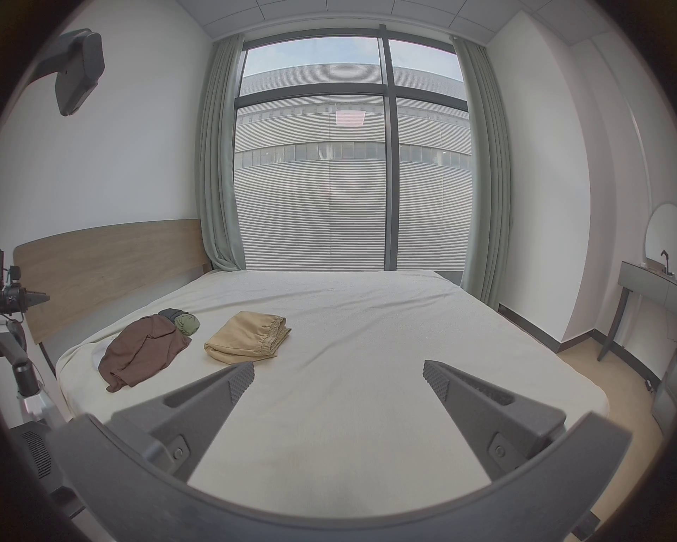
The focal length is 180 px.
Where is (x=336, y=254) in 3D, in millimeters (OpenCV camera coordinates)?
(-14, -150, 1607)

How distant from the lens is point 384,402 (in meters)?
0.35

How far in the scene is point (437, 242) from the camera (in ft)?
4.78

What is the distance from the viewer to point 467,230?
55.44 inches

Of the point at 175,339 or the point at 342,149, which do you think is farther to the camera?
the point at 342,149

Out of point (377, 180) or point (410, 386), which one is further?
point (377, 180)

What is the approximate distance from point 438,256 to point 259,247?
1594 mm

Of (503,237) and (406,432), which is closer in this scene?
(406,432)

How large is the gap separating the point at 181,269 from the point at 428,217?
6.590ft

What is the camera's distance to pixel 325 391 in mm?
396

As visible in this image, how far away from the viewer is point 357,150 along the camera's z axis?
54.84 inches

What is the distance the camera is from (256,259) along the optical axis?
62.31 inches

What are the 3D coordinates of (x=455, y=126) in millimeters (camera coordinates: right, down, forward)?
(1076, -1320, 1203)

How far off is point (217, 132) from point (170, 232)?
0.92 metres

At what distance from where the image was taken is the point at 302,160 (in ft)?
4.61

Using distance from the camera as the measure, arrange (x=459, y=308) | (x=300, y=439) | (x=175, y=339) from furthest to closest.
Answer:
(x=459, y=308)
(x=175, y=339)
(x=300, y=439)

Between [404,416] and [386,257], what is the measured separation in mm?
1328

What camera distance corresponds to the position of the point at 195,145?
1.16m

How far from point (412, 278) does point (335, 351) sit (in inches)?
36.81

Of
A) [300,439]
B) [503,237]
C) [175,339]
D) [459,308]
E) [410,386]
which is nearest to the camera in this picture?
[300,439]

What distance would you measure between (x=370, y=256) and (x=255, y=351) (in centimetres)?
130.1

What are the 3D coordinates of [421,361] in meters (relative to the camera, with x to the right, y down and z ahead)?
(0.245, 0.264, 0.474)

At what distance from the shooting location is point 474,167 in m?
1.17
